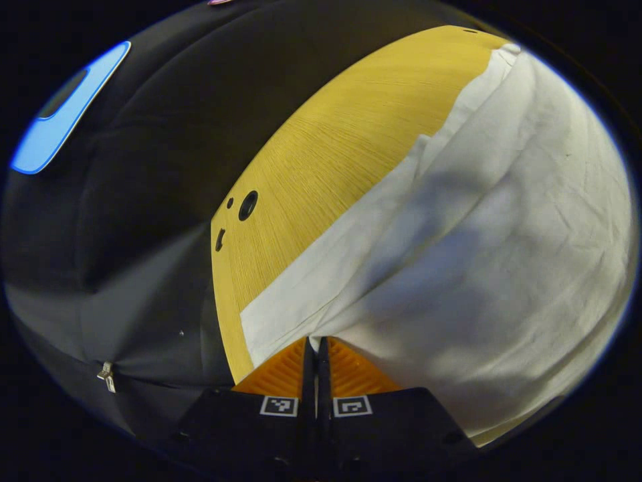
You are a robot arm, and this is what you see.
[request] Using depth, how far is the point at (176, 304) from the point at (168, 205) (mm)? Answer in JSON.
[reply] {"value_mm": 309}
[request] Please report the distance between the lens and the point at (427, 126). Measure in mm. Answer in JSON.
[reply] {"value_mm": 140}
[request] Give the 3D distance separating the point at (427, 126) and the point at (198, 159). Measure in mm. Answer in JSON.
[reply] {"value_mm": 430}
